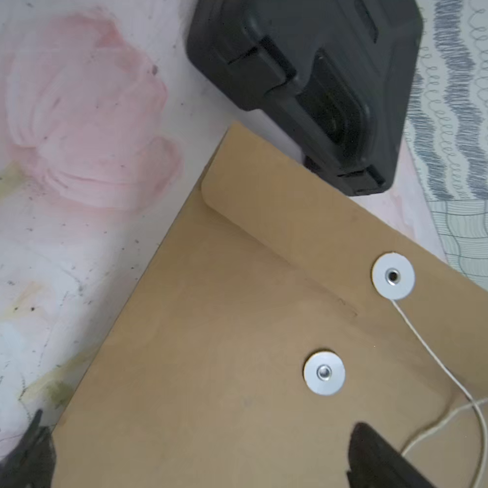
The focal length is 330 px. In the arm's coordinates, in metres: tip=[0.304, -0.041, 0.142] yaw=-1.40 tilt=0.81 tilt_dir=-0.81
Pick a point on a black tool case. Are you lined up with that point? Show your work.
Black tool case: pixel (302, 41)
Where the gripper would land if lowered vertically: (56, 343)
Gap right in the picture: about 0.136 m
Gap up in the picture: about 0.175 m
Picture right, in the arm's axes = (cos(yaw), sin(yaw)) = (cos(-1.40), sin(-1.40)) = (0.170, -0.985)
Picture up, in the arm's axes = (-sin(yaw), cos(yaw)) = (0.985, 0.170)
Move = gap right * picture right + gap up * picture up = 0.136 * (0.170, -0.985) + 0.175 * (0.985, 0.170) = (0.195, -0.104) m
Goal = tip + move = (0.304, -0.041) + (0.195, -0.104) = (0.499, -0.145) m
Distance to move = sqrt(0.195^2 + (-0.104)^2) = 0.221 m
Lined up (within 0.02 m)? 0.221 >= 0.02, so no
